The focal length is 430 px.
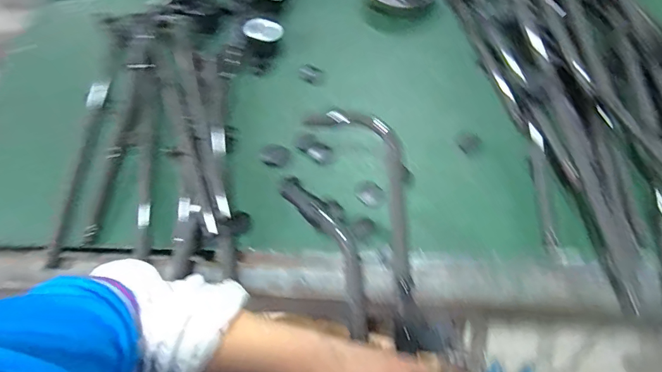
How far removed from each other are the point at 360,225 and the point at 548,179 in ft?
0.943

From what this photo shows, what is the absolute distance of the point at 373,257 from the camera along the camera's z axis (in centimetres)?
61.1

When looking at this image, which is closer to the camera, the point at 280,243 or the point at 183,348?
the point at 183,348

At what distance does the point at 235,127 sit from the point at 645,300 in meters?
0.665

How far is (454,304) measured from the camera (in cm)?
56.5

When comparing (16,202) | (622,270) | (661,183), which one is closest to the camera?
(622,270)

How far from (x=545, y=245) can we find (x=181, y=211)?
0.540m

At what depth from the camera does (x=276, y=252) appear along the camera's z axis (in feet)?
2.095

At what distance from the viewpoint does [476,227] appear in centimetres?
62.9

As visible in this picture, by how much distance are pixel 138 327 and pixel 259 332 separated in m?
0.099

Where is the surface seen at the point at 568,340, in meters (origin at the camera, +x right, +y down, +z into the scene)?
(0.745, 0.484, 1.286)

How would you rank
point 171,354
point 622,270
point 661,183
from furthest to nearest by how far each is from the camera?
1. point 661,183
2. point 622,270
3. point 171,354

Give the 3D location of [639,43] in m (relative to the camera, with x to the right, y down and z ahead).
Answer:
(0.511, -0.236, 0.676)

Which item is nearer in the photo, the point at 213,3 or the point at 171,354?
the point at 171,354

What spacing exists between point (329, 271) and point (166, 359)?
0.261 meters

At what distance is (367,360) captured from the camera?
15.62 inches

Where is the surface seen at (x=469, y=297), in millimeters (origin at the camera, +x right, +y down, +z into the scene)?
(188, 151, 567)

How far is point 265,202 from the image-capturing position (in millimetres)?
671

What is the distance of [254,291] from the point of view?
23.42 inches

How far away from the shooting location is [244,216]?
664 mm

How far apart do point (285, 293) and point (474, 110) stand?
0.488 metres

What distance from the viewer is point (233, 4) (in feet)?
2.916

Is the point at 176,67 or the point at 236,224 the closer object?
the point at 236,224
